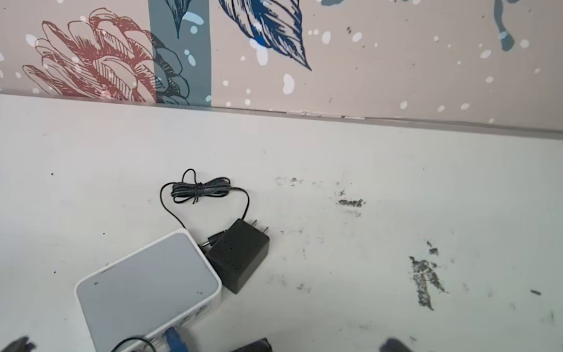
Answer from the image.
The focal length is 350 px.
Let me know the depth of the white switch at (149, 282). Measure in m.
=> 0.264 metres.
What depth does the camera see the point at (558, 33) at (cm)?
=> 48.6 centimetres.
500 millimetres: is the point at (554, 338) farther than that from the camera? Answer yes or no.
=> No.
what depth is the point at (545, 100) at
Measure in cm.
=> 53.8 centimetres.
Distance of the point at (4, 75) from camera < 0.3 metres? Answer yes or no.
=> No.
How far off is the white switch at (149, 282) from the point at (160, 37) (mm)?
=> 338 millimetres.
